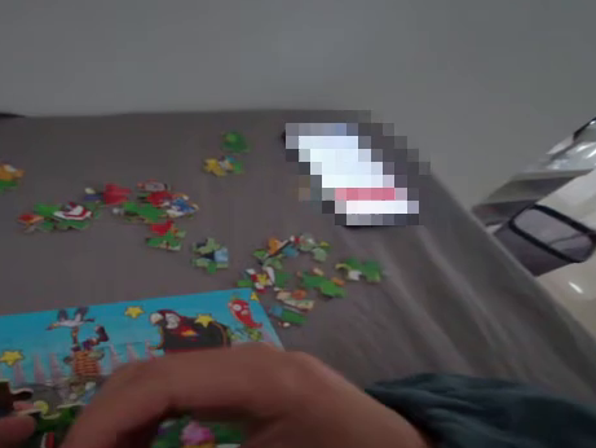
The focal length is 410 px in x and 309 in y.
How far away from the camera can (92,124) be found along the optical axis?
1.285 ft

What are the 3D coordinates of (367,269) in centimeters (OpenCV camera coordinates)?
(5.3, 5.0, 36.3)

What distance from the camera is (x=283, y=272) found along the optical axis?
326 mm

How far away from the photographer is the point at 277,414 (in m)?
0.10

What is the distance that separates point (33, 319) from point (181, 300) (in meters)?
0.10

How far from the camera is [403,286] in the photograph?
361 mm

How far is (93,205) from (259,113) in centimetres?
24.5

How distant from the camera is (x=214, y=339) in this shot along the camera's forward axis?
255 millimetres

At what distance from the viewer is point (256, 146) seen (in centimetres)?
43.9

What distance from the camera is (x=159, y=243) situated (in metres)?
0.30

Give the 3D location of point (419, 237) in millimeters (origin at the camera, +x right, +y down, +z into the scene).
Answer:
(101, 19, 417)

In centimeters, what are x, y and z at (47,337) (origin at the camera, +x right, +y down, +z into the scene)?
(-14.8, 8.8, 21.1)

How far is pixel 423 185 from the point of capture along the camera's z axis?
0.48 metres

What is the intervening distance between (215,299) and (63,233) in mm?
129

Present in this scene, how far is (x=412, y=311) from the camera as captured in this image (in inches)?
13.53
